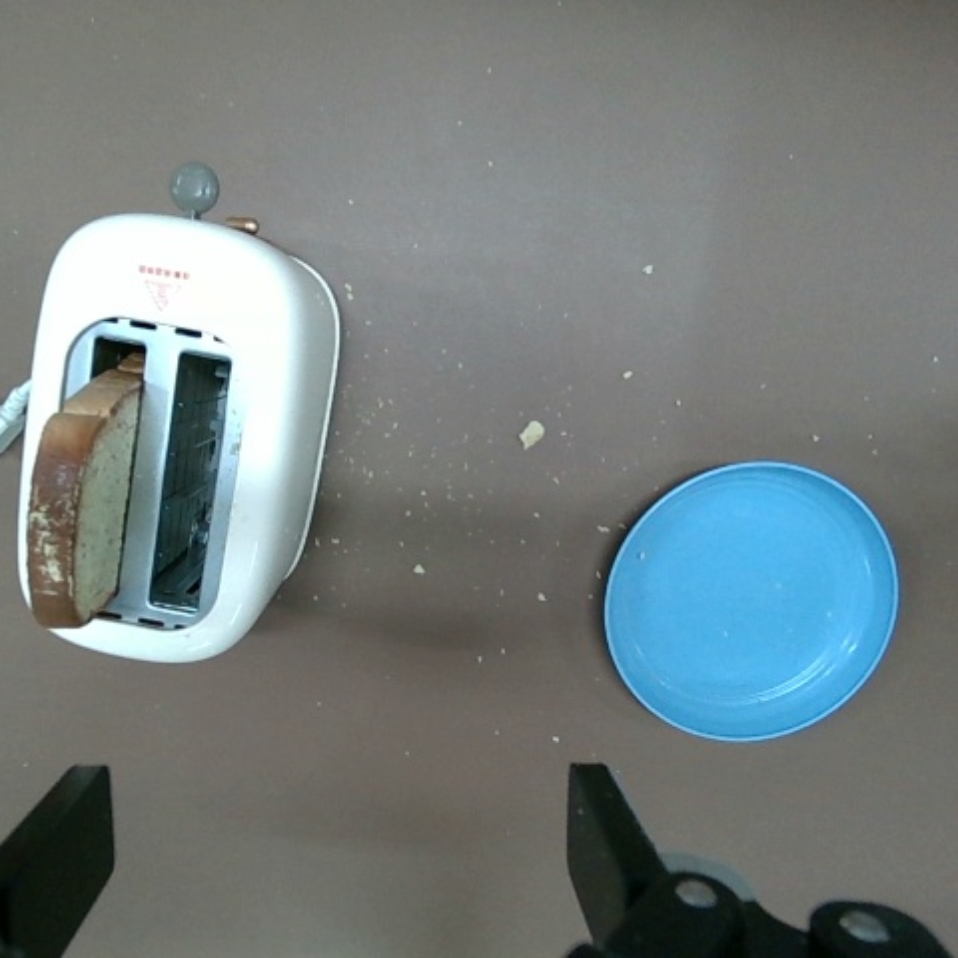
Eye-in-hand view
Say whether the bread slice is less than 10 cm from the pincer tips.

nope

